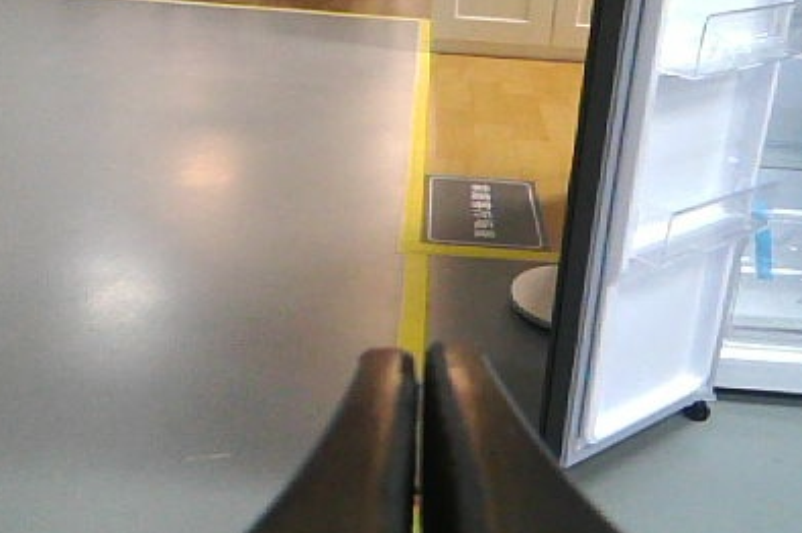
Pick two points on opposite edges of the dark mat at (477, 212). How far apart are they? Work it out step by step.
Physical size ≈ 28.9 cm
Endpoints: (425, 209), (541, 216)
Size in pixels = sqrt((541 - 425)^2 + (216 - 209)^2) = 116 px
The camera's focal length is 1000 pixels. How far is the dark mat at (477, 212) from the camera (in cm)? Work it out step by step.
Depth = focal length * physical size / size in pixels = 1000 * 28.9 / 116 = 249.1 cm
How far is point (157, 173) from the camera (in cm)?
262.3
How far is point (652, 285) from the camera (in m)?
1.486
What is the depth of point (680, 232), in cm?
143.9
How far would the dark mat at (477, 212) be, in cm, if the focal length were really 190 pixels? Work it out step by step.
Depth = focal length * physical size / size in pixels = 190 * 28.9 / 116 = 47.3 cm
